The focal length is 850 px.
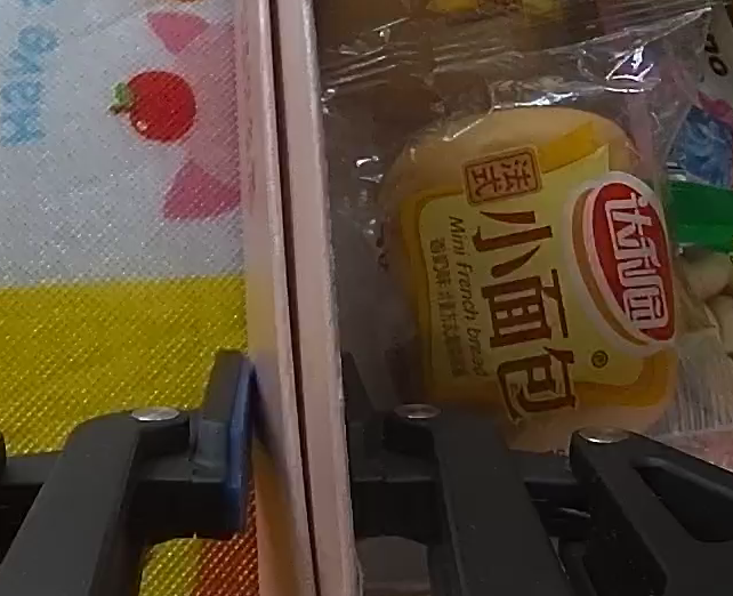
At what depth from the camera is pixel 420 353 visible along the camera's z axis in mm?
147

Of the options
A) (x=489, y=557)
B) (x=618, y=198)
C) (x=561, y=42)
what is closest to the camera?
(x=489, y=557)

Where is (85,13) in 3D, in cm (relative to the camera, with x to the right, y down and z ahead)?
(-6.8, -6.8, 19.3)

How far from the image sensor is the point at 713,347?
0.164 metres

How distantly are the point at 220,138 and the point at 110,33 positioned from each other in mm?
38

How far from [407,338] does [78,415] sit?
6.9 cm

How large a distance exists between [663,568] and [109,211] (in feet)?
0.466

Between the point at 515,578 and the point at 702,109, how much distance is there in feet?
0.478

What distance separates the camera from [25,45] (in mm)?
187

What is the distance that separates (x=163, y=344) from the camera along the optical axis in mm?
175

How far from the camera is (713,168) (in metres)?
0.179

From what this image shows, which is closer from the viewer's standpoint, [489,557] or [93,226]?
[489,557]

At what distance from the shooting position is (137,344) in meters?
0.173

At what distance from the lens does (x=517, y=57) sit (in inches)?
6.81

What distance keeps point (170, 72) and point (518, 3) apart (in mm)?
82

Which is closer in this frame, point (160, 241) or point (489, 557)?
point (489, 557)

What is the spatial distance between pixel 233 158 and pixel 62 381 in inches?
2.51

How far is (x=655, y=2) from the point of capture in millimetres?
186

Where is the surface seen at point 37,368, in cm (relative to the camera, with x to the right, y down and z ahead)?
(-6.7, 1.6, 16.7)

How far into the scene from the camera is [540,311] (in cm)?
13.9

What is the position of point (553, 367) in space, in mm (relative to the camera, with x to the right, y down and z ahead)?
(30, 12, 138)

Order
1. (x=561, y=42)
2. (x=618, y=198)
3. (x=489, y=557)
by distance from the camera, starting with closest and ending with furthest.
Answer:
(x=489, y=557) → (x=618, y=198) → (x=561, y=42)

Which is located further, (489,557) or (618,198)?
(618,198)
